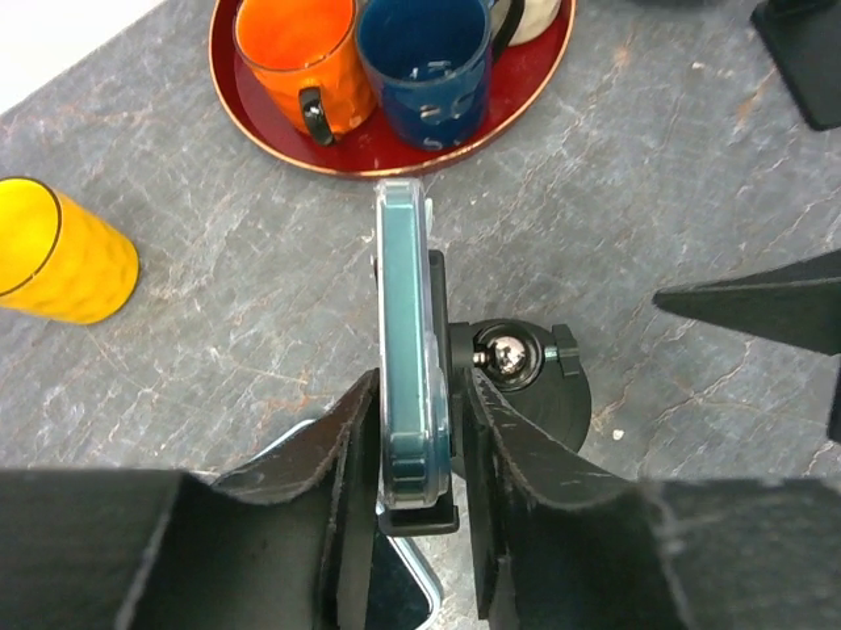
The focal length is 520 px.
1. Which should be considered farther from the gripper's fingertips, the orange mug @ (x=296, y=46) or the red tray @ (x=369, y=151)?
the orange mug
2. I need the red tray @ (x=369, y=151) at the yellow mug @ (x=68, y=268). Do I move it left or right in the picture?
left
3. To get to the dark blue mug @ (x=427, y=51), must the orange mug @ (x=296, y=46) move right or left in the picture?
right
